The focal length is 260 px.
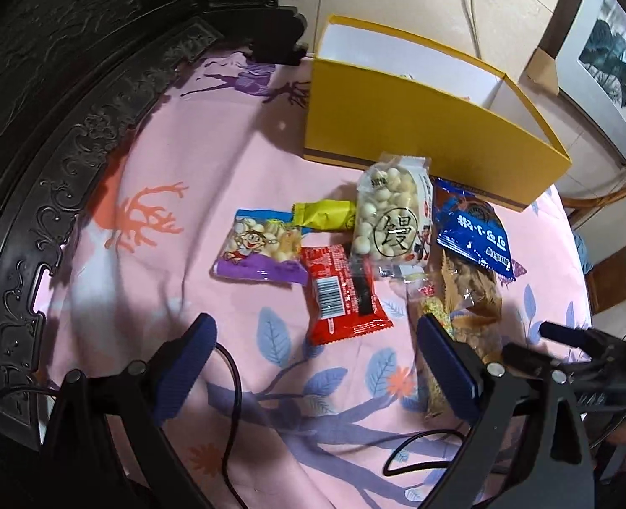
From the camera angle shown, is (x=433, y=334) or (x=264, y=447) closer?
(x=433, y=334)

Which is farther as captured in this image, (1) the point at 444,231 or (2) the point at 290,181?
(2) the point at 290,181

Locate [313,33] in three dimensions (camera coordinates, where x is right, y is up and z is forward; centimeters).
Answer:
(0.0, 43.9, 37.6)

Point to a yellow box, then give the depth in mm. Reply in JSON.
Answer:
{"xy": [420, 135], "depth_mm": 214}

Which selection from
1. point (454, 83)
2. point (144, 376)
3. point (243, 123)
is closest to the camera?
point (144, 376)

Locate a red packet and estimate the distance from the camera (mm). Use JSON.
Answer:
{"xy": [340, 295], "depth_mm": 190}

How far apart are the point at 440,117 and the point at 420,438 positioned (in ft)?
0.93

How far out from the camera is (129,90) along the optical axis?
0.19 m

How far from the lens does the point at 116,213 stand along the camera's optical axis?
0.20m

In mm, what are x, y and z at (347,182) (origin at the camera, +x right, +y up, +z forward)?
(36, 75, 264)

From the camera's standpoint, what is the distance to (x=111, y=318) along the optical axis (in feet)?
0.56

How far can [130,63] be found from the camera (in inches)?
7.30

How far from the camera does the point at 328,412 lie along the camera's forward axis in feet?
0.56

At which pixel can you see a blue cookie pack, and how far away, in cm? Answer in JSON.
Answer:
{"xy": [475, 232], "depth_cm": 20.9}

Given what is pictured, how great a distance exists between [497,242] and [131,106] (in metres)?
0.41

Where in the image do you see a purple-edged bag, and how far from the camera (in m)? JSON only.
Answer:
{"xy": [261, 249], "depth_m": 0.198}

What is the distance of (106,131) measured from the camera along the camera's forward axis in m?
0.17

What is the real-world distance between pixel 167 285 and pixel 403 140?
25.3 cm

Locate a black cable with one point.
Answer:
[237,395]

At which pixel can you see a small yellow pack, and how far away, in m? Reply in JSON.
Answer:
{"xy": [326, 215], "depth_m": 0.221}

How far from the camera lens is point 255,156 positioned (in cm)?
25.9

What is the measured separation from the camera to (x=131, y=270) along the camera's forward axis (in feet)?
0.60

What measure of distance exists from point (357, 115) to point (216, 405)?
0.27 metres
